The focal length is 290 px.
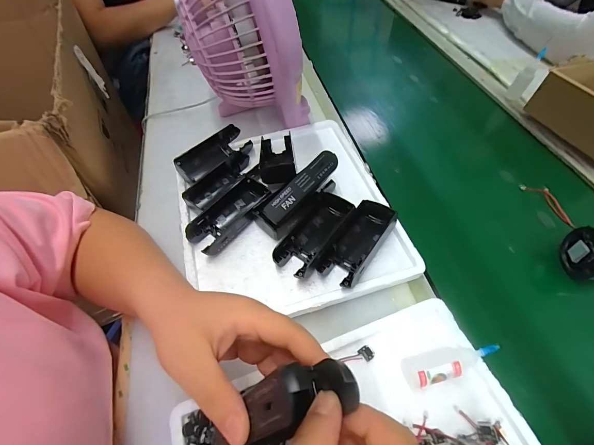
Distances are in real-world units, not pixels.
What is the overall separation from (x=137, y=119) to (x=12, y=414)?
854 mm

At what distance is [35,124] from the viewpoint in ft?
0.97

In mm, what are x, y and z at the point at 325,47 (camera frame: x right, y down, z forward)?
(139, -863, 1390)

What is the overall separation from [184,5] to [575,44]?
0.75 meters

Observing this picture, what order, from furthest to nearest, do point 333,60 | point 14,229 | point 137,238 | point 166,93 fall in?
point 333,60
point 166,93
point 137,238
point 14,229

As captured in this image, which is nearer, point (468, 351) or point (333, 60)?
point (468, 351)

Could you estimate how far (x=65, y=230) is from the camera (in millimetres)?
275

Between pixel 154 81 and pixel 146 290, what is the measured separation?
0.47 meters

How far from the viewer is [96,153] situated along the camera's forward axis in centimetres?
41.2

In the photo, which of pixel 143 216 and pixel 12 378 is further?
pixel 143 216

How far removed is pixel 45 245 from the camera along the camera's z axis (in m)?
0.25

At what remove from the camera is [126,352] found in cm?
29.2

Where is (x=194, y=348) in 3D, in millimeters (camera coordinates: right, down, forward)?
(-66, 80, 183)

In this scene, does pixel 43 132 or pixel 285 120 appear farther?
pixel 285 120

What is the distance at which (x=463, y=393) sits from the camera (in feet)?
0.85

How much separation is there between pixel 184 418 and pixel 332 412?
162 millimetres

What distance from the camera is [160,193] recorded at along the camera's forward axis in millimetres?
401

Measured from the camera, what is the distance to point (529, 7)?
2.100 ft

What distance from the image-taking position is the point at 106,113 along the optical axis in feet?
1.74

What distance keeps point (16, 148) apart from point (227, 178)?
226 mm

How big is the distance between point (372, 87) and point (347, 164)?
140.5 centimetres

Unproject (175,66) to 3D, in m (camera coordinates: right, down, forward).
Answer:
(-0.254, -0.327, 0.586)

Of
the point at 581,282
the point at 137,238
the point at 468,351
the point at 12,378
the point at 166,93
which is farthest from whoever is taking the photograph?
the point at 166,93
